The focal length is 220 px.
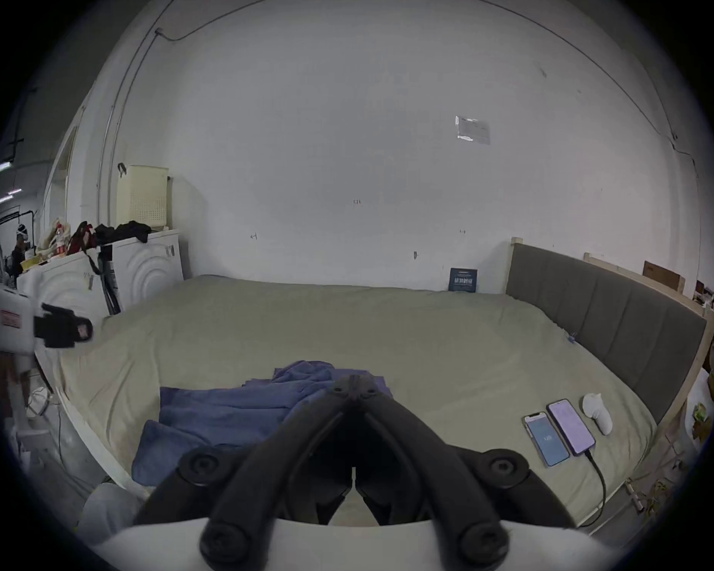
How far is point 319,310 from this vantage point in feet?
2.789

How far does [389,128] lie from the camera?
3.237 feet

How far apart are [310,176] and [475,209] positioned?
0.952 metres

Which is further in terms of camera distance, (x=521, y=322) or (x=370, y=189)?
(x=370, y=189)

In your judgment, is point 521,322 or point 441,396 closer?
point 441,396

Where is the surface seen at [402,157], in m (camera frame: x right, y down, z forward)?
(0.247, -0.696, 1.033)

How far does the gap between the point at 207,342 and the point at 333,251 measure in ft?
2.702

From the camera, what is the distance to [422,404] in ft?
1.320

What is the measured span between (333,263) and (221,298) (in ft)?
2.079

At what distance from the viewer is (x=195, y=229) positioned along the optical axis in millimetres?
1246

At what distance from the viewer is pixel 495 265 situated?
1145 millimetres

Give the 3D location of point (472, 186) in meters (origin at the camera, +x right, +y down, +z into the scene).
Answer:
(0.656, -0.560, 1.035)

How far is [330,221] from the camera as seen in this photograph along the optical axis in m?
1.166

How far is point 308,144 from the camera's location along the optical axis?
3.441 feet

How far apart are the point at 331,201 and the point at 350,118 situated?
506 millimetres

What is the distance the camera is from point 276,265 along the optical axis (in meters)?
1.263

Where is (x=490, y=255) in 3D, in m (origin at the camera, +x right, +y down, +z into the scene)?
(0.798, -0.180, 1.132)

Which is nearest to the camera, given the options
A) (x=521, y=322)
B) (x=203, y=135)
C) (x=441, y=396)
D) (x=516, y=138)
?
(x=441, y=396)

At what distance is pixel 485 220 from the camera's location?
1080 millimetres

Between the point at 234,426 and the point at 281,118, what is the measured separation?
58.04 inches

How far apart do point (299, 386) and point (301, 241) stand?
3.164ft

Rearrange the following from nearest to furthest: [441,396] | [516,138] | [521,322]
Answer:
1. [441,396]
2. [521,322]
3. [516,138]
